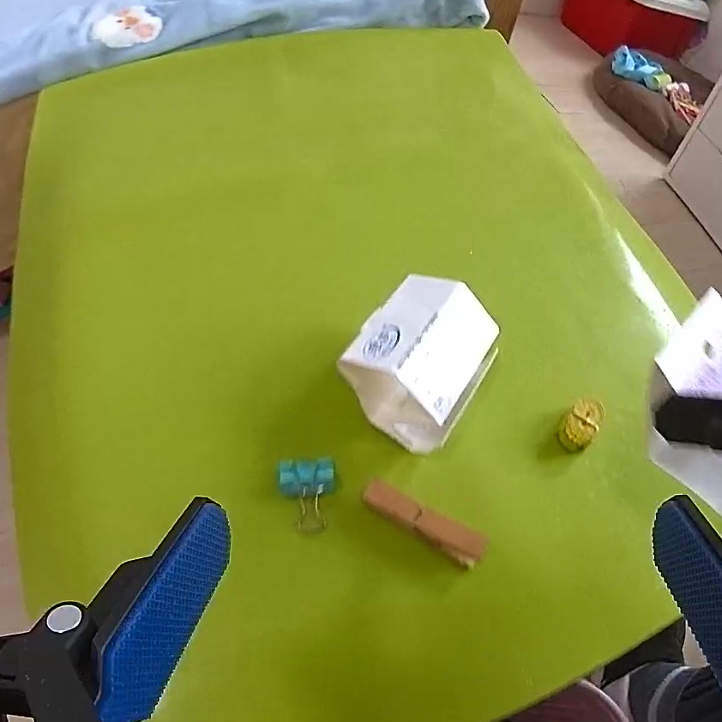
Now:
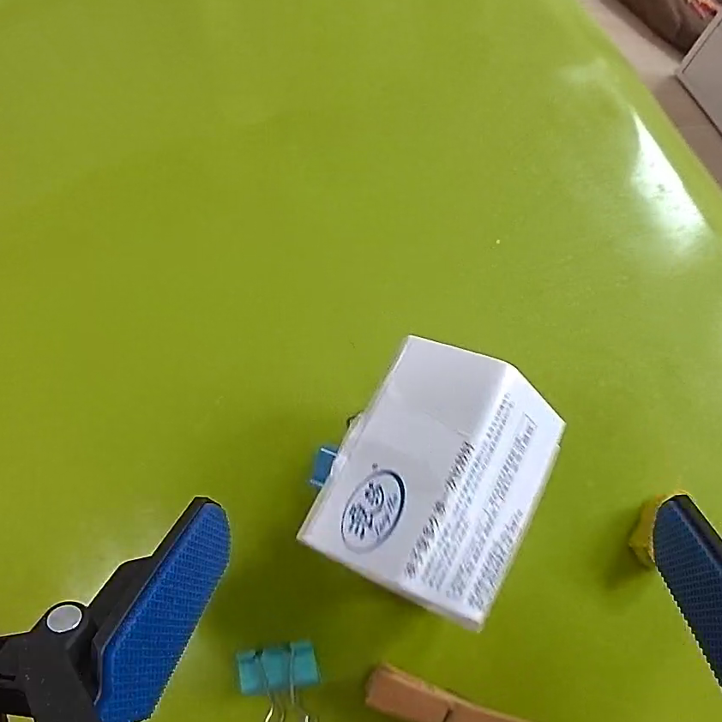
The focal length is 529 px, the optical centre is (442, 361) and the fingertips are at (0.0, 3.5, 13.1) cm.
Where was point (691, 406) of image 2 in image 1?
[602, 350]
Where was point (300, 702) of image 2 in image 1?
[319, 506]
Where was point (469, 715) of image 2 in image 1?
[434, 517]
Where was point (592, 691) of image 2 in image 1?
[529, 531]
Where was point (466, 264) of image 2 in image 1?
[450, 260]
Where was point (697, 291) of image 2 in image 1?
[610, 286]
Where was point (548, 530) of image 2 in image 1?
[496, 414]
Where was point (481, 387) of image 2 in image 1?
[445, 291]
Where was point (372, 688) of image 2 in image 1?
[369, 487]
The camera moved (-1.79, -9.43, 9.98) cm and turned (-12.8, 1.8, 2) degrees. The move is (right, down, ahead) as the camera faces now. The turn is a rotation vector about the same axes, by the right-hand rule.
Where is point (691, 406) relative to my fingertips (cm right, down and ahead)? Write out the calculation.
Match in image 1: (602, 350)
Lens distortion: large, but it mostly cancels out here
Corrected for the turn = (602, 350) rotated by (12.8, -1.8, -2) degrees = (586, 224)
Shift in y = 224 - 406 = -182 px
Pixels from centre = 224 - 361 = -137 px
Depth = (focal length * move down - pixels from centre * move ahead) / shift = (529 * (-9.43) - (-137) * 9.98) / (-182) = (-4988.47 - (-1367.26)) / (-182) = -3621.21 / (-182) = 19.9 cm
Right of the camera ~ 10.2 cm
Down from the camera ~ 1.8 cm
From the fingertips = (right, down, depth) - fingertips = (10.2, 1.8, 19.9) - (0.0, 3.5, 13.1) = (10.2, -1.7, 6.8) cm
Between the fingers? no
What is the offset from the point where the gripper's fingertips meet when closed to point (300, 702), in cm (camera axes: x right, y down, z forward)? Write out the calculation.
Match in image 1: (319, 506)
Lens distortion: too large to triangulate
Estimated depth ~ 14.0 cm
Right of the camera ~ -4.6 cm
Down from the camera ~ 11.0 cm
From the fingertips = (right, down, depth) - fingertips = (-4.6, 11.0, 14.0) - (0.0, 3.5, 13.1) = (-4.6, 7.5, 0.9) cm
Between the fingers? no
